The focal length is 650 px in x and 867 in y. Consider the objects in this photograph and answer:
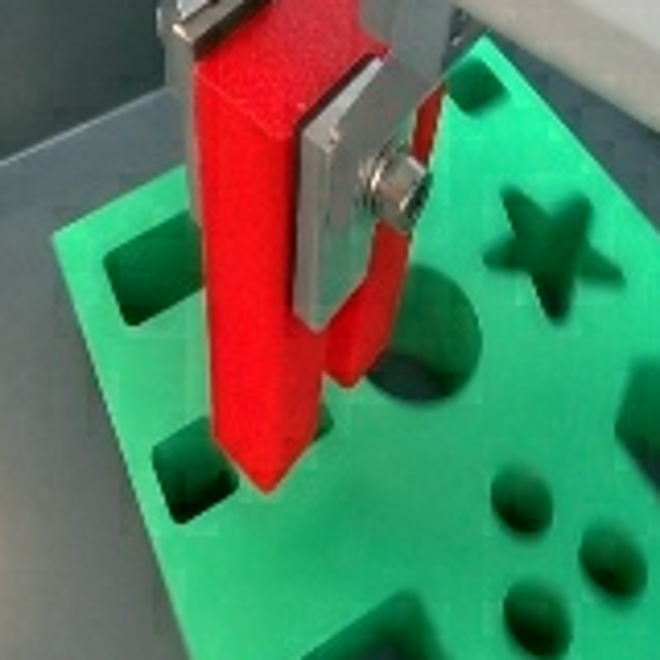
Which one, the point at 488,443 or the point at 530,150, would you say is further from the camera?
the point at 530,150

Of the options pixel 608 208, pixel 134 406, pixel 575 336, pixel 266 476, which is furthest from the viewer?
pixel 608 208

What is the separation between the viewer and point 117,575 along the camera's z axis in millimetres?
260

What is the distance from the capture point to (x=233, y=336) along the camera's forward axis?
0.15 metres

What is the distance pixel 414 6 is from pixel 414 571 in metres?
0.15

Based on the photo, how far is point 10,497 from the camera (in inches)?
10.70

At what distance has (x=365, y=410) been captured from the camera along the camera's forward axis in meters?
0.25

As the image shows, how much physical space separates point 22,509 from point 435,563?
17.9 centimetres

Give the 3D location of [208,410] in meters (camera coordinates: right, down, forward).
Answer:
(-0.047, 0.023, 0.242)

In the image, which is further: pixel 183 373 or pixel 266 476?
pixel 183 373

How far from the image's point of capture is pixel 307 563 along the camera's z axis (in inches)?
8.61

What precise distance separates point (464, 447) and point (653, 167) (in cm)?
21.4

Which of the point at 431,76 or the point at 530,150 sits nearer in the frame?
the point at 431,76

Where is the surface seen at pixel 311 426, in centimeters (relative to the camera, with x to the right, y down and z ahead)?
(-0.6, 2.1, 18.6)

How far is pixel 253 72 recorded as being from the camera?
0.12m

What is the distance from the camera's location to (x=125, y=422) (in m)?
0.24

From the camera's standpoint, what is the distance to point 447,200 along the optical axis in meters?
0.29

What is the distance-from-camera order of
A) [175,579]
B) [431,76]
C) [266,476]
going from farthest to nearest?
1. [175,579]
2. [266,476]
3. [431,76]

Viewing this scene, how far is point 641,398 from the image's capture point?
10.93 inches

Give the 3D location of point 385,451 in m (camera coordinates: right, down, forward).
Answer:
(0.020, 0.034, 0.239)

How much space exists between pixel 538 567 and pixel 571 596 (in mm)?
12

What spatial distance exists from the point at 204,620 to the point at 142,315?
13.6 centimetres

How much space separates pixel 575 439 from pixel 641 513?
0.091 feet
